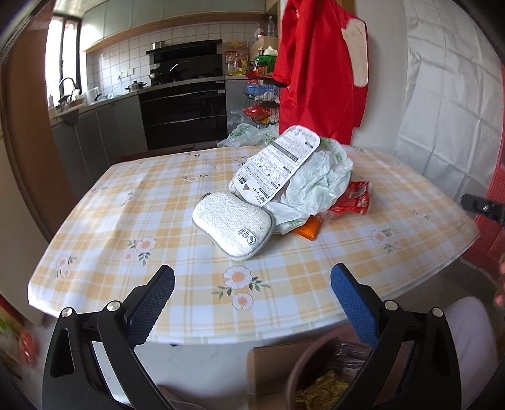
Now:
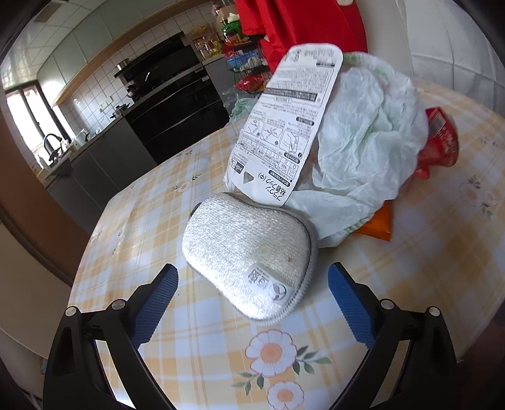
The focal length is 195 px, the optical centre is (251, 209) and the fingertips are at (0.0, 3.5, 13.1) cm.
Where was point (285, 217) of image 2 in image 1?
[262, 210]
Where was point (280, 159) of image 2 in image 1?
[267, 184]
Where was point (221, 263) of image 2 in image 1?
[222, 225]
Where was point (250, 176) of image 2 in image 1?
[248, 187]
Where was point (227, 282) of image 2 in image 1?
[223, 234]
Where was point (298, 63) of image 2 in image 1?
[296, 137]
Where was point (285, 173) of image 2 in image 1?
[268, 191]
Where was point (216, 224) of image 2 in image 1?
[222, 205]
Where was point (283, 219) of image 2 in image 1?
[261, 211]
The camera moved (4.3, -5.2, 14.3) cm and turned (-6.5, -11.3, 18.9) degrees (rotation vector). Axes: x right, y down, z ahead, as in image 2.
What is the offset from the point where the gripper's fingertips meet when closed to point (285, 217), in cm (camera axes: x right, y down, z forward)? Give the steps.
Same point in image 1: (262, 210)
Lens distortion: small
Without the rotation = (262, 210) rotated by (6.5, 11.3, -18.9) degrees = (297, 178)
Parallax in y = 178 - 217 = -39 px
Pixels from centre = 178 - 209 = -31 px
Depth = (focal length × move down - pixels from centre × move ahead) / parallax = (195 × (-5.2) - (-31) × 14.3) / (-39) = (-1014 - (-443.3)) / (-39) = -570.7 / (-39) = 14.6 cm
Right of the camera = (x - centre x) × depth / focal length = (285 - 251) × 14.6 / 195 = 2.5 cm
Down from the camera = (y - centre y) × depth / focal length = (217 - 209) × 14.6 / 195 = 0.6 cm
From the fingertips = (right, down, depth) - fingertips = (2.5, 0.6, 14.6) - (0.0, 3.5, 13.1) = (2.5, -2.9, 1.5) cm
Between the fingers? no
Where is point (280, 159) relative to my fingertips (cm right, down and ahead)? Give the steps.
Same point in image 1: (267, 184)
Lens distortion: too large to triangulate
Depth ≈ 15.8 cm
Right of the camera ≈ 2.4 cm
Down from the camera ≈ -4.2 cm
From the fingertips = (right, down, depth) - fingertips = (2.4, -4.2, 15.8) - (0.0, 3.5, 13.1) = (2.4, -7.7, 2.7) cm
Between the fingers? no
